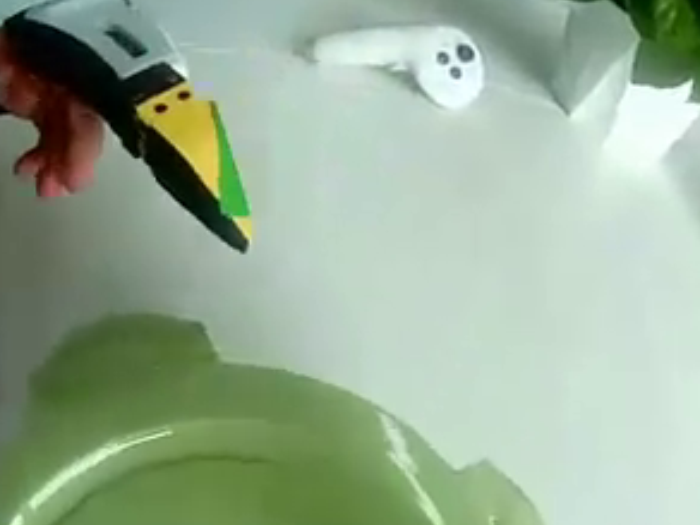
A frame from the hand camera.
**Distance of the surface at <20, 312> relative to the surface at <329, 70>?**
Approx. 28.7cm.

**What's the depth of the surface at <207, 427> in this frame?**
Approx. 12.5cm.

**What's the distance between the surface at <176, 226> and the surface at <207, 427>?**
Approx. 15.7cm.

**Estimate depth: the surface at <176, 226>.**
Approx. 25.8cm.

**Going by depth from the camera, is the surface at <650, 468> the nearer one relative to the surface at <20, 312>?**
No.

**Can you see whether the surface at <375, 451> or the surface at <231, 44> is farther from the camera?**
The surface at <231, 44>.

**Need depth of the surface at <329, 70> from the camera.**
Approx. 38.4cm.

